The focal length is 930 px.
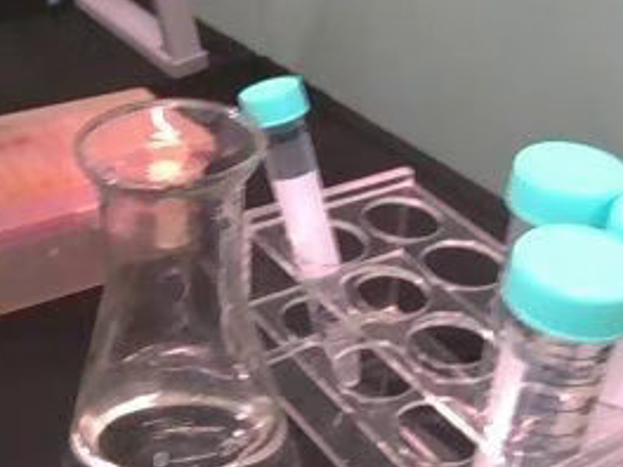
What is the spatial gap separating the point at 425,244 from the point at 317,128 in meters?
0.249

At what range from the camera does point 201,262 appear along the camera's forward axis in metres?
0.221

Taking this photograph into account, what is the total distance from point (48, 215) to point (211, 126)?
7.22 inches

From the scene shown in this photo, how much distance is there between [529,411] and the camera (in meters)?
0.252

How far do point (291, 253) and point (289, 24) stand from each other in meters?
0.826

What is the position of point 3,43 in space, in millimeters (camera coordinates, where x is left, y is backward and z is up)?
(219, -656, 135)

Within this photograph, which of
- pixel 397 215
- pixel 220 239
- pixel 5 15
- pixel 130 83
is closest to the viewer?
pixel 220 239

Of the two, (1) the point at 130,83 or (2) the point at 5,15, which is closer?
(1) the point at 130,83

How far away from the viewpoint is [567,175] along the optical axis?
27.1 centimetres

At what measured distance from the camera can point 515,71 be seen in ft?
2.782

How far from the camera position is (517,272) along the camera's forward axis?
23.5 centimetres

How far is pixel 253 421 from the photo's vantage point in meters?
0.252

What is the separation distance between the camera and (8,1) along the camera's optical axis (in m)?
0.731

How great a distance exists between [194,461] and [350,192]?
148 mm

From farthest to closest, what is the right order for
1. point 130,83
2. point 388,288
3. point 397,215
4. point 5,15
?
1. point 5,15
2. point 130,83
3. point 397,215
4. point 388,288

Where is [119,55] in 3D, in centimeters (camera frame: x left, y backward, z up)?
(13.5, -65.2, 12.5)

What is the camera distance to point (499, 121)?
0.884 m

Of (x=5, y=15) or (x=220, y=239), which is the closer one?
(x=220, y=239)

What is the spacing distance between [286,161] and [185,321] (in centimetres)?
10.2

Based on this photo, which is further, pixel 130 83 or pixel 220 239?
pixel 130 83

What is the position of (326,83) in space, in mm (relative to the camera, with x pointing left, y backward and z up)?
(-17, -1089, 175)

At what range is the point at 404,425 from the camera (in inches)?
12.32

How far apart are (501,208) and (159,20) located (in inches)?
10.54
